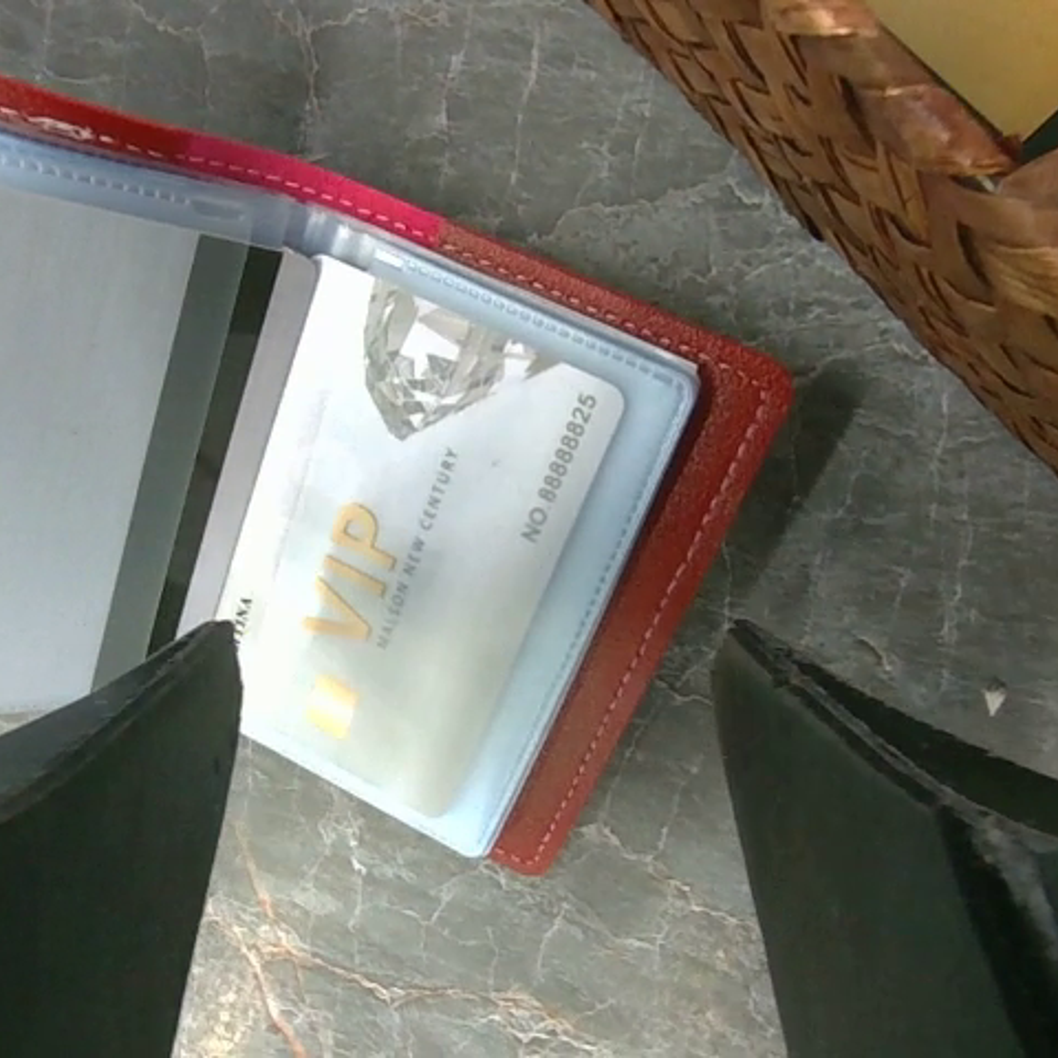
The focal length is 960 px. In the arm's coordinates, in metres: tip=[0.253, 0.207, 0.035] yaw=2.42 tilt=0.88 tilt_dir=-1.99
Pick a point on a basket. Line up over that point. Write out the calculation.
Basket: at (975, 232)
Going straight down, the gripper lands at: (476, 639)
Gap right in the picture: about 0.064 m
Gap up in the picture: about 0.047 m
Picture right, in the arm's axes = (cos(yaw), sin(yaw)) = (cos(2.42), sin(2.42)) = (-0.751, 0.661)
Picture up, in the arm's axes = (-sin(yaw), cos(yaw)) = (-0.661, -0.751)
Move = gap right * picture right + gap up * picture up = 0.064 * (-0.751, 0.661) + 0.047 * (-0.661, -0.751) = (-0.079, 0.007) m
Target = tip + move = (0.253, 0.207) + (-0.079, 0.007) = (0.174, 0.214) m
Length of the move = sqrt((-0.079)^2 + 0.007^2) = 0.079 m
Lined up to begin with (within 0.02 m)? 0.079 >= 0.02, so no
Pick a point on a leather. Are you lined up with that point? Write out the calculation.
Leather: at (585, 737)
Going straight down, the gripper lands at: (476, 639)
Gap right in the picture: about 0.016 m
Gap up in the picture: about -0.017 m
Picture right, in the arm's axes = (cos(yaw), sin(yaw)) = (cos(2.42), sin(2.42)) = (-0.751, 0.661)
Picture up, in the arm's axes = (-sin(yaw), cos(yaw)) = (-0.661, -0.751)
Move = gap right * picture right + gap up * picture up = 0.016 * (-0.751, 0.661) + (-0.017) * (-0.661, -0.751) = (-0.001, 0.023) m
Target = tip + move = (0.253, 0.207) + (-0.001, 0.023) = (0.252, 0.230) m
Length of the move = sqrt((-0.001)^2 + 0.023^2) = 0.023 m
Lined up (within 0.02 m)? 0.023 >= 0.02, so no
